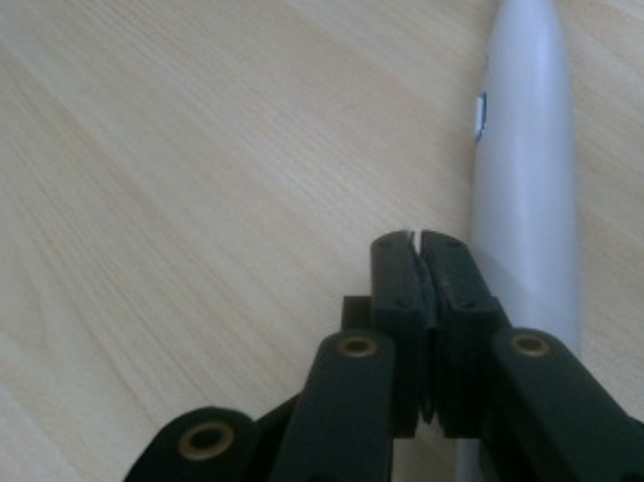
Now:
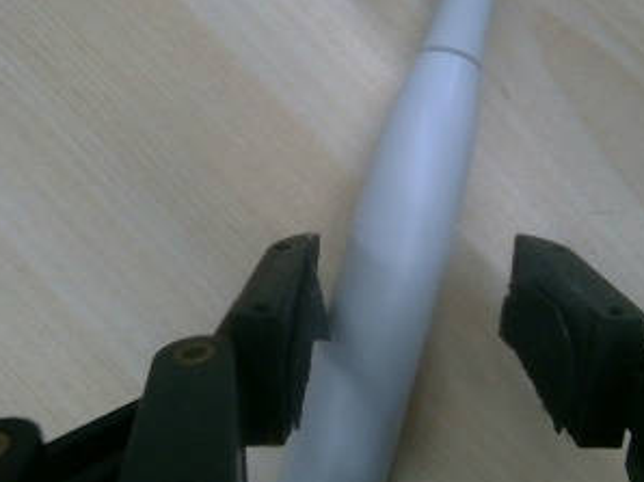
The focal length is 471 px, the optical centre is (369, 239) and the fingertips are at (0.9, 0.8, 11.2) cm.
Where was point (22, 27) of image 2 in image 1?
[163, 26]
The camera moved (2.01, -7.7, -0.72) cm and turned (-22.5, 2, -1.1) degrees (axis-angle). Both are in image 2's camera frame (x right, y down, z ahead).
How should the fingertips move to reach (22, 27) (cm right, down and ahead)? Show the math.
Same point in image 1: (163, 26)
Lens distortion: small
With the camera's turn undone = (163, 26) rotated by (22.5, -2, 1.1) degrees = (76, -278)
Shift in y = -278 - 27 = -305 px
Pixels from centre = -278 - 239 = -517 px
Depth = (focal length * move down - pixels from centre * move ahead) / shift = (471 * (-7.7) - (-517) * (-0.72)) / (-305) = (-3626.7 - 372.24) / (-305) = -3998.94 / (-305) = 13.1 cm
Right of the camera: about -9.8 cm
Down from the camera: about -6.0 cm
From the fingertips = (right, down, depth) - fingertips = (-9.8, -6.0, 13.1) - (0.9, 0.8, 11.2) = (-10.7, -6.8, 1.9) cm
Is that point where the fingertips would close? no
